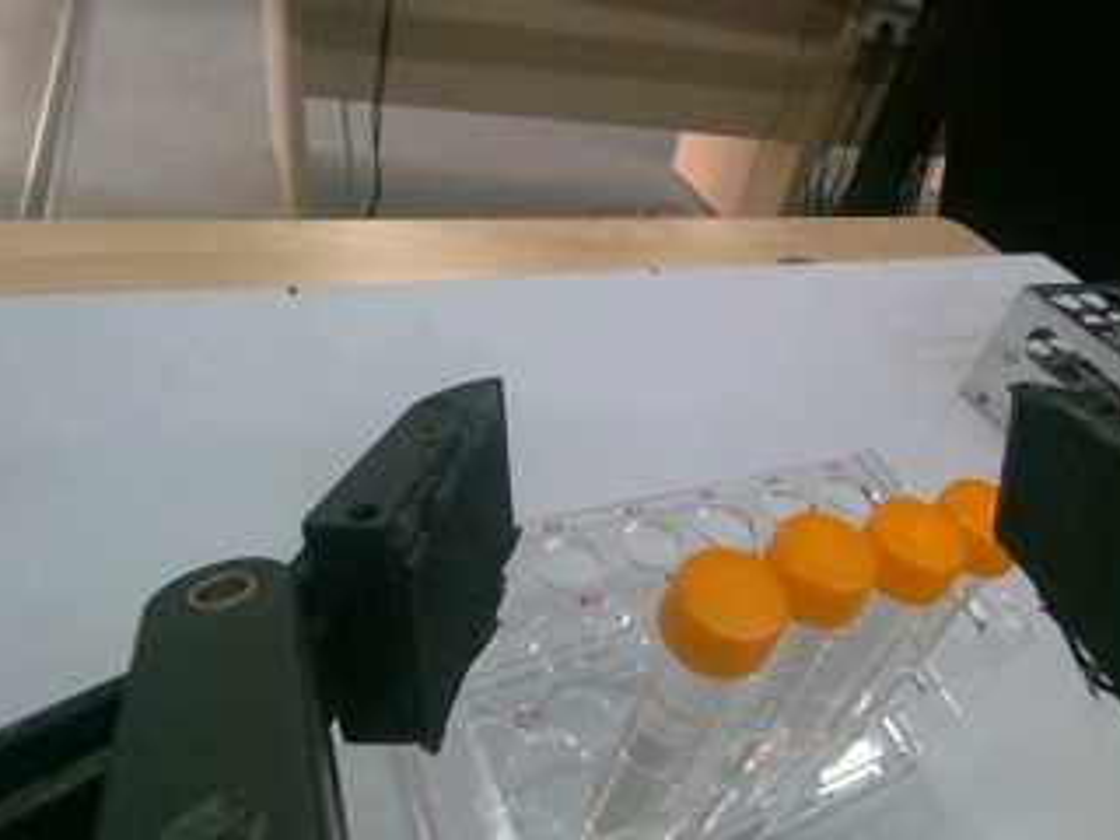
Query: Edge to edge, how wide is the orange cap at [722, 603] (centimeters)? Leave out the unit.
Result: 2
Query: Say the depth of the orange cap at [722, 603]. Report lengths in centimeters. Leave out the unit.
Result: 13
